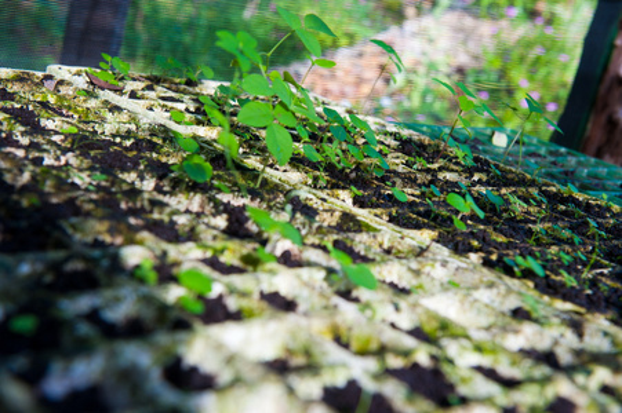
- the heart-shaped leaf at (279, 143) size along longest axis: 2.5 cm
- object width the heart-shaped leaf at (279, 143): 1.5 cm
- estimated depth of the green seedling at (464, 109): 55.2 cm
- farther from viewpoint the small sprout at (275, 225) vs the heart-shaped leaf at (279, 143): The heart-shaped leaf
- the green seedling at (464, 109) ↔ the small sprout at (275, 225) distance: 25.0 cm
